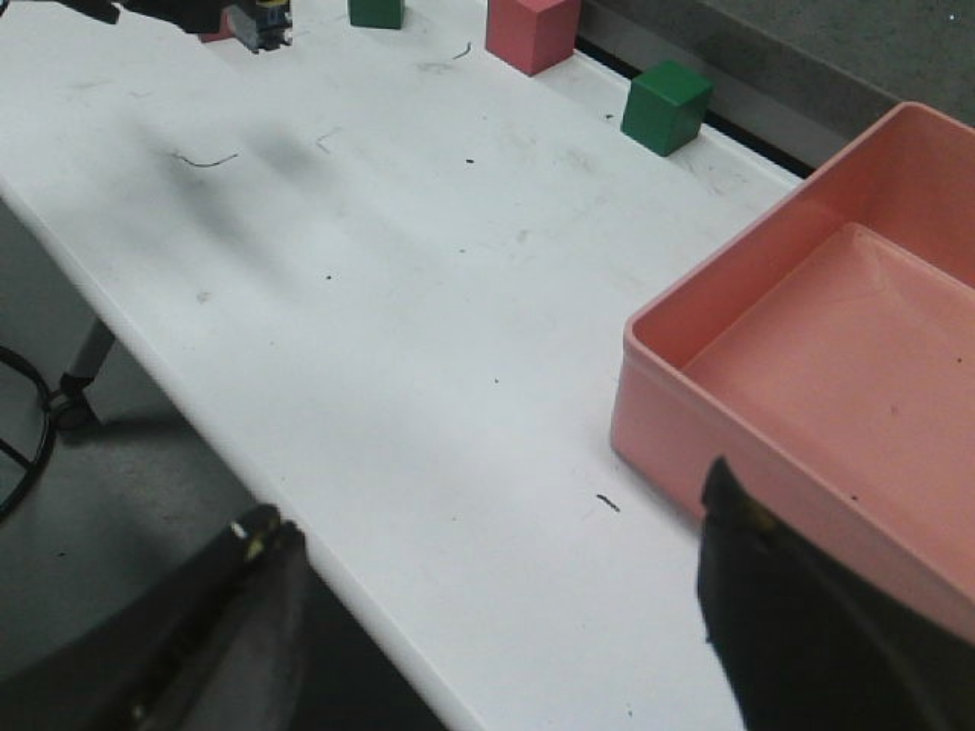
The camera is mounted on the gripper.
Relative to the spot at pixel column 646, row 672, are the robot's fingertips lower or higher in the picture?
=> Higher
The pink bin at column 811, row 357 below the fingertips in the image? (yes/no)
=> No
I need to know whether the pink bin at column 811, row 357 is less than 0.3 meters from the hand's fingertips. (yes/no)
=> No
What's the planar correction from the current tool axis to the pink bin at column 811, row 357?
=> 0.208 meters to the right, 0.107 meters down
